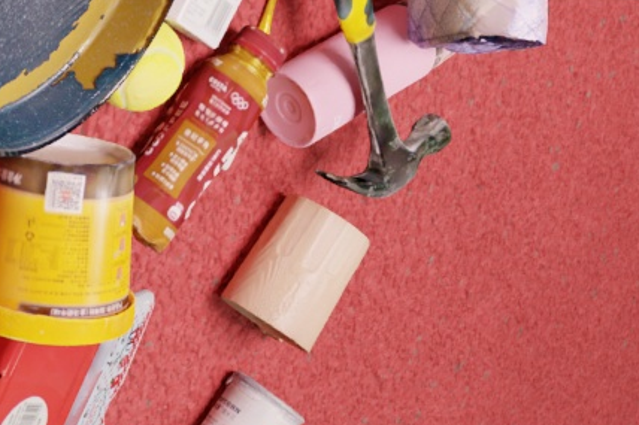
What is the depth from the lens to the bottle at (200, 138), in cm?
99.6
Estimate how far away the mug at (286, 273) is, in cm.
113.6
